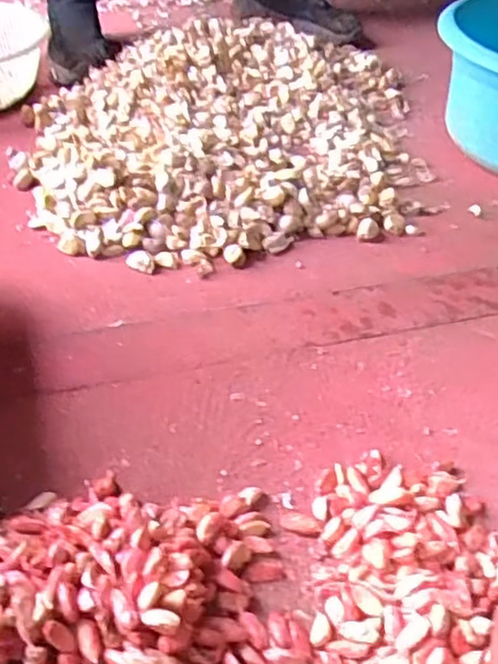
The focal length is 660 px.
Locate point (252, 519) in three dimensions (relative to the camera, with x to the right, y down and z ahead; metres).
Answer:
(0.002, 0.135, 0.469)

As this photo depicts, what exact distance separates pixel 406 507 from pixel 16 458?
0.976 ft

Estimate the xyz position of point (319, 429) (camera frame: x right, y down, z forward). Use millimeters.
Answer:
(58, 81, 543)

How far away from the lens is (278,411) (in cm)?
55.4

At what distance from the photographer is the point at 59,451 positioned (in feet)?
1.680

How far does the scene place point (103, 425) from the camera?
52.9 cm

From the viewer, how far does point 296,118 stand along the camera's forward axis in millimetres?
953

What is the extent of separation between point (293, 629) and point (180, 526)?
98mm

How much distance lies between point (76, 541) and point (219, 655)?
11.1 cm

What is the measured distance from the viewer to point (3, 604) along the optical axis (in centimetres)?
36.6

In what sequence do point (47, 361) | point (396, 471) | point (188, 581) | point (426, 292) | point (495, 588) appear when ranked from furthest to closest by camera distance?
point (426, 292)
point (47, 361)
point (396, 471)
point (495, 588)
point (188, 581)

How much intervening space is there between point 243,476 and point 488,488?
0.627 ft

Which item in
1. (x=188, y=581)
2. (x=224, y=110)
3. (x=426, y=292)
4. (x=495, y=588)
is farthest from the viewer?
(x=224, y=110)

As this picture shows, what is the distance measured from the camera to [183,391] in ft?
1.835

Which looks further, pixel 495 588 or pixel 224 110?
pixel 224 110

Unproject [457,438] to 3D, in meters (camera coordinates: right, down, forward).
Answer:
(0.172, 0.089, 0.552)

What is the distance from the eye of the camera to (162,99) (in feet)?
3.068

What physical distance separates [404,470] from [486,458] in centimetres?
7.2

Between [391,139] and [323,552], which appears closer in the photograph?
[323,552]

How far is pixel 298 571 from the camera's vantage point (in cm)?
44.9

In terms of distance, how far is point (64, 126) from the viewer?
0.918m

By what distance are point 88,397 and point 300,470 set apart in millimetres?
188

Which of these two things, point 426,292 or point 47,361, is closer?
point 47,361
